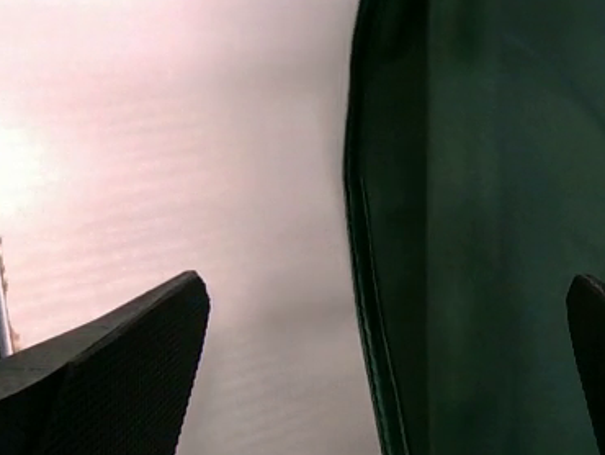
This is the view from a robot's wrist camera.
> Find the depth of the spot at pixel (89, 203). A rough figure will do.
About 17 centimetres.
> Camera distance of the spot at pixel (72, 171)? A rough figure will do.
About 18 centimetres.
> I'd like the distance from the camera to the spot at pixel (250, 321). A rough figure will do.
About 17 centimetres.
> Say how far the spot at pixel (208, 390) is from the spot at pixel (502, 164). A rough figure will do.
About 11 centimetres.
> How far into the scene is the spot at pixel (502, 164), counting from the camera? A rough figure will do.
About 20 centimetres.
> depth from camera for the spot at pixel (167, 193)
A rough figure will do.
About 18 centimetres.
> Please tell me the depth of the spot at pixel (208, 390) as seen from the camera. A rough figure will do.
About 17 centimetres.
